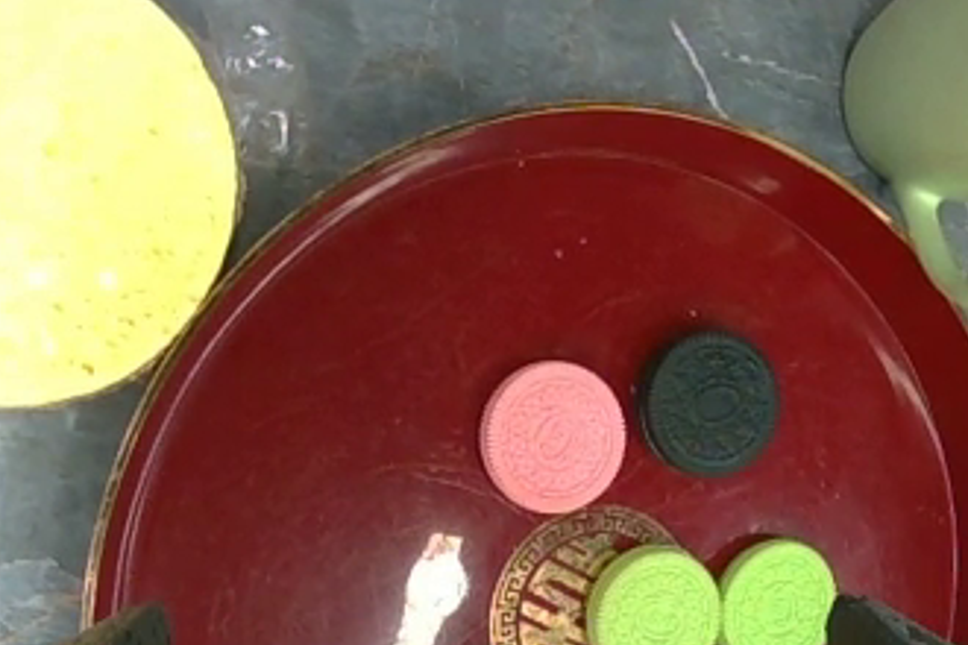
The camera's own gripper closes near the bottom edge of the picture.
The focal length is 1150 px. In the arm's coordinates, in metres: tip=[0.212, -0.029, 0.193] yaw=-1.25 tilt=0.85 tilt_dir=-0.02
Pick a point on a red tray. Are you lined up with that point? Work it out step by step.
Red tray: pixel (306, 508)
Spot straight below the gripper: (270, 505)
Error right in the image ≈ 0.010 m
Error up in the image ≈ -0.001 m
Image right, in the arm's axes = (cos(yaw), sin(yaw)) = (cos(-1.25), sin(-1.25)) = (0.315, -0.949)
Image up, in the arm's axes = (-sin(yaw), cos(yaw)) = (0.949, 0.315)
Move = error right * image right + error up * image up = 0.010 * (0.315, -0.949) + (-0.001) * (0.949, 0.315) = (0.002, -0.010) m
New position = tip + move = (0.212, -0.029) + (0.002, -0.010) = (0.214, -0.039) m
Distance to move = sqrt(0.002^2 + (-0.010)^2) = 0.010 m
Lined up (within 0.02 m)? 0.010 < 0.02, so yes
